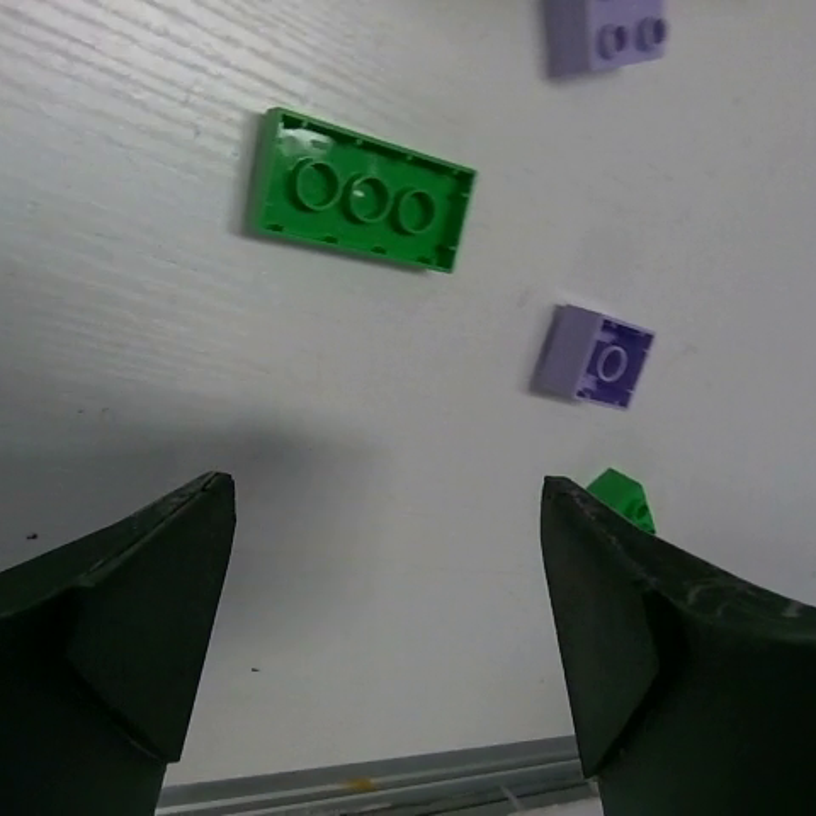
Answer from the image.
If the camera may only move in a straight line, which of the long green lego at pixel (337, 187) or the small green lego at pixel (623, 493) is the shorter trip to bump? -> the long green lego
In standard pixel coordinates, does the long green lego at pixel (337, 187) have a larger x-coordinate than the purple lego at pixel (594, 34)? -> no
Suppose the robot is aiming for the long green lego at pixel (337, 187) but is positioned above the small green lego at pixel (623, 493) by mistake. To fix this, should it move right or left? -> left
Which statement about distance from the camera is true: the small green lego at pixel (623, 493) is nearer or the long green lego at pixel (337, 187) is nearer? -> the long green lego is nearer
